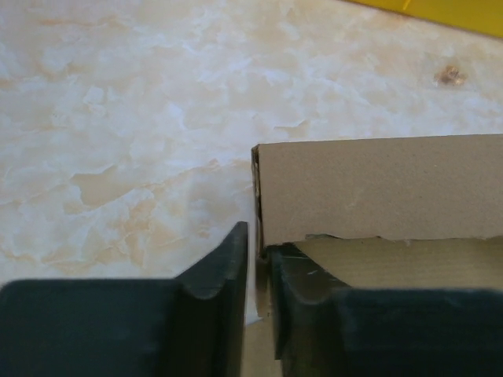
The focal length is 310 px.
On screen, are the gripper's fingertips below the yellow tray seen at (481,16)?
Yes.
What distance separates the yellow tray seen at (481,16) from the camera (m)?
Around 0.281 meters.
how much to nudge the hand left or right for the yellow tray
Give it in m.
0.205 meters right.
